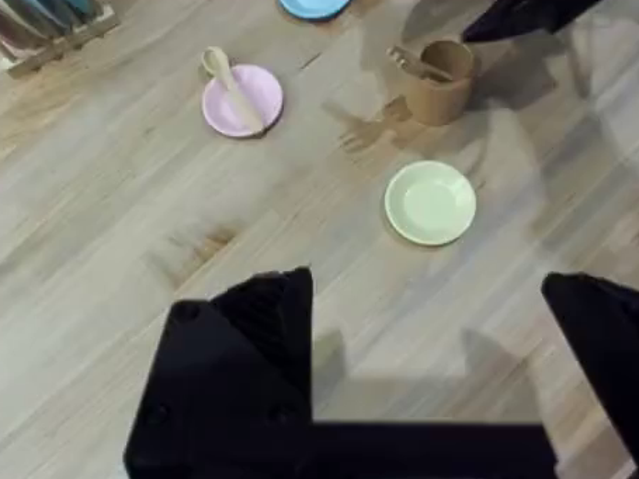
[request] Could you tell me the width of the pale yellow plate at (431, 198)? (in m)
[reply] 0.078
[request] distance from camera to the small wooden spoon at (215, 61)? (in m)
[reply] 0.511
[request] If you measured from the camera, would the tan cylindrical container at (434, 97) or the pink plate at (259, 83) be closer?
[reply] tan cylindrical container
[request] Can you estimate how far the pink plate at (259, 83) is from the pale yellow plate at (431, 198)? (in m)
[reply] 0.204
